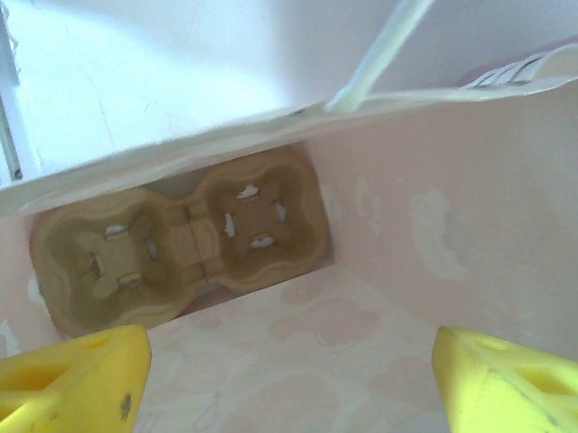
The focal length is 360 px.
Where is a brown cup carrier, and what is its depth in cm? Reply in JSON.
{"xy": [123, 257], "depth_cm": 28.7}
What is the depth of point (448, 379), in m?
0.086
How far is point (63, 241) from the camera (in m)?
0.249
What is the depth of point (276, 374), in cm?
18.8
